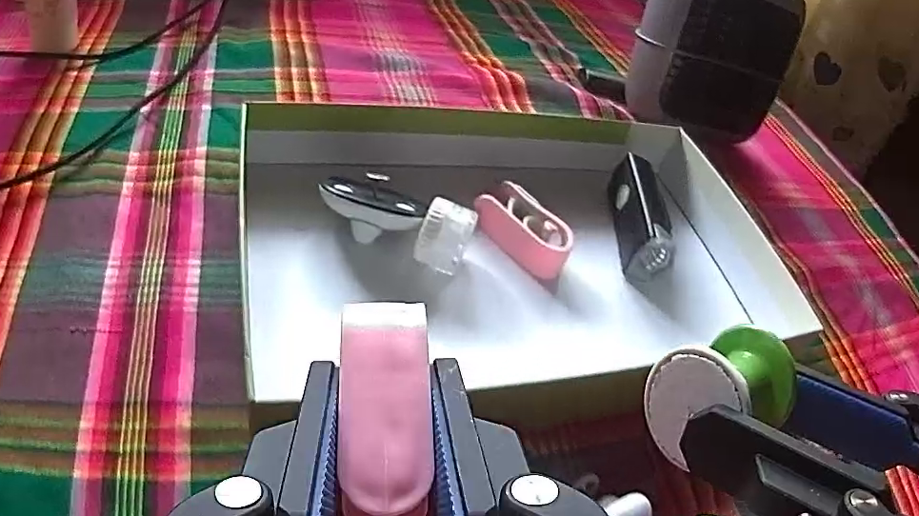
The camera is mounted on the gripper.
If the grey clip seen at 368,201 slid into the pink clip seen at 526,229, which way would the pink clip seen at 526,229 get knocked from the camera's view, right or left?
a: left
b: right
b
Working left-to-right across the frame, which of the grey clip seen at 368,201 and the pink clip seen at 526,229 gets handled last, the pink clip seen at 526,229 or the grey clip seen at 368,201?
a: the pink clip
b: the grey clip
a
